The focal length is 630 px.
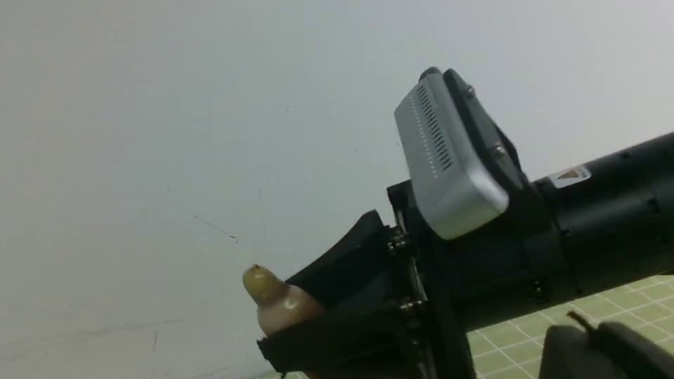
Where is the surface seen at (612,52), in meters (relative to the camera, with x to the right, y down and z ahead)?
(0.331, -0.165, 0.768)

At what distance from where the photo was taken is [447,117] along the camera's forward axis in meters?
0.23

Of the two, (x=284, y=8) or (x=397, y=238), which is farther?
(x=284, y=8)

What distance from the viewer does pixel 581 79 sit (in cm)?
76.8

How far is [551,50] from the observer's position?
29.39 inches

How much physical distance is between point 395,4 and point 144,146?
305 mm

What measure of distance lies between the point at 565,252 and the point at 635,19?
62.1 centimetres

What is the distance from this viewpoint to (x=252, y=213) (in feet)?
2.34

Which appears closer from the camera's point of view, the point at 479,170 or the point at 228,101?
the point at 479,170

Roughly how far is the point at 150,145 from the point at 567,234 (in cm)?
50.4

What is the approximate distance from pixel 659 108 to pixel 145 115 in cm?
63.0

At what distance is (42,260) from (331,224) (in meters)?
0.31

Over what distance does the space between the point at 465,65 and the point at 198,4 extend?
0.30 metres

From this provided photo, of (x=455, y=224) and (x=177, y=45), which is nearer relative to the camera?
(x=455, y=224)

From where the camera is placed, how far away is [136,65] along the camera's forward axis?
0.64 meters

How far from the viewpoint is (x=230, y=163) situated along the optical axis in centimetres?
68.8

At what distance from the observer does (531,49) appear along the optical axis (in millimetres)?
740

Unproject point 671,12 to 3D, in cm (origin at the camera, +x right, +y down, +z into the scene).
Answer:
(40.5, -21.4, 77.3)

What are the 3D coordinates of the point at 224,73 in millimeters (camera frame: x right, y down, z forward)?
(-116, -121, 660)

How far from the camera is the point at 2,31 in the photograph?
23.39 inches

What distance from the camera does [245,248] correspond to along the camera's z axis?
72.4cm
